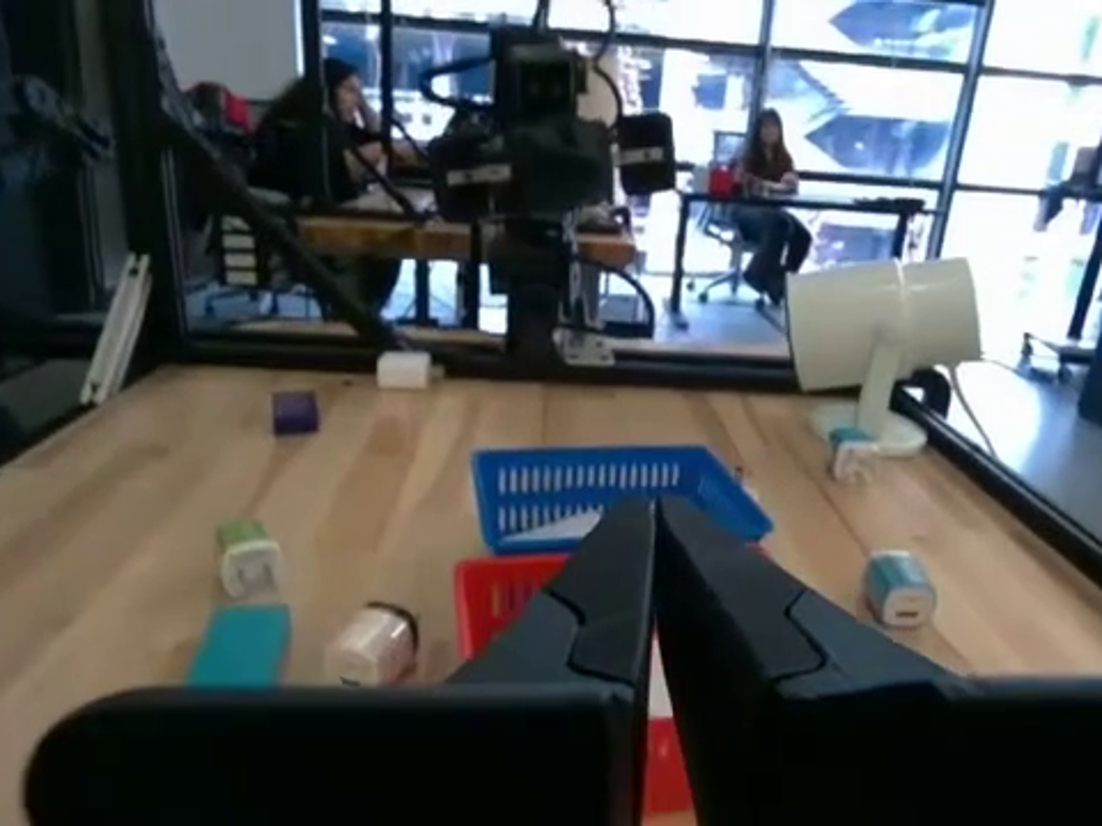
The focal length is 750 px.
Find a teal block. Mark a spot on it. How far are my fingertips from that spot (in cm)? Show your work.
Where the fingertips would meet: pixel (667, 533), depth ≈ 10.9 cm
Teal block: pixel (249, 629), depth ≈ 35.2 cm
Forward = object depth - fingertip depth = 35.2 - 10.9 = 24.3 cm
Right of the fingertips ≈ -17.4 cm
Down from the fingertips ≈ 8.7 cm
Distance = √(forward² + right² + down²) = √(24.3² + (-17.4)² + 8.7²) = 31.1 cm
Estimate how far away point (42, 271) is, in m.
3.160
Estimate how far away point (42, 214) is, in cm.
313.8
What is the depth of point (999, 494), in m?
0.577
